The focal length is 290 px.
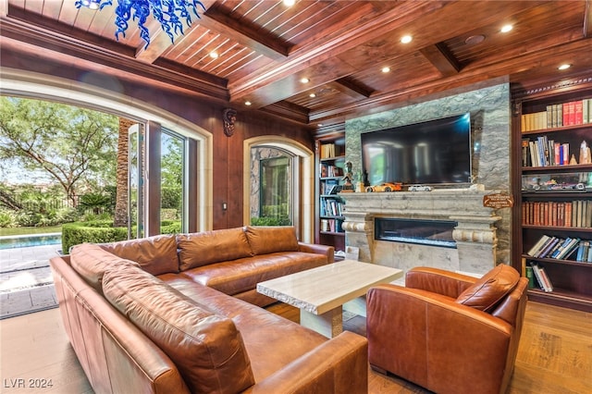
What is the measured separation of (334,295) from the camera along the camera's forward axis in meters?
2.03

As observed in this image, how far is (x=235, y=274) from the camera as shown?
2842 mm

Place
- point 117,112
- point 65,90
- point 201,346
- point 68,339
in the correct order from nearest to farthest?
point 201,346, point 68,339, point 65,90, point 117,112

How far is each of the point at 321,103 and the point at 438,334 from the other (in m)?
3.84

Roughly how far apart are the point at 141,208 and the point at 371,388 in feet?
10.8

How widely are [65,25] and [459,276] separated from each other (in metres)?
4.01

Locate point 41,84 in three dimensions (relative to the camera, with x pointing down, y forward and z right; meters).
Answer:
(-1.12, 2.85, -2.54)

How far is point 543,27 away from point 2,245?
7.88m

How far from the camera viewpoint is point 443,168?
3855 millimetres

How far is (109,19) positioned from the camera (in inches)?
99.1

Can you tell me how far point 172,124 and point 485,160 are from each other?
4.10 m

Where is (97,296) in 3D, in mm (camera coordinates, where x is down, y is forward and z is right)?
(480, 1380, -959)

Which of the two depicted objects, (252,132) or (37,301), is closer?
(37,301)

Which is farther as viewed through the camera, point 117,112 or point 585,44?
point 117,112

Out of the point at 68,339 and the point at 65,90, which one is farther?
the point at 65,90

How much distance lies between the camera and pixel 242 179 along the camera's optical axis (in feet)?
15.1

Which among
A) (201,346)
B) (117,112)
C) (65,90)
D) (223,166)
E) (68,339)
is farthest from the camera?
(223,166)

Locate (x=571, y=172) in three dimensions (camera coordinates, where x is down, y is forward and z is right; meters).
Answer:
(-0.28, 3.28, 3.16)

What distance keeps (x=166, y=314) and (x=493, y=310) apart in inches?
66.6

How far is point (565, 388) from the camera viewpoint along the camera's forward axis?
1.80 metres

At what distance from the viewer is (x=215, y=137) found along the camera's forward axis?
14.1ft

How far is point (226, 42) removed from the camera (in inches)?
113

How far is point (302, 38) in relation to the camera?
2.82 m
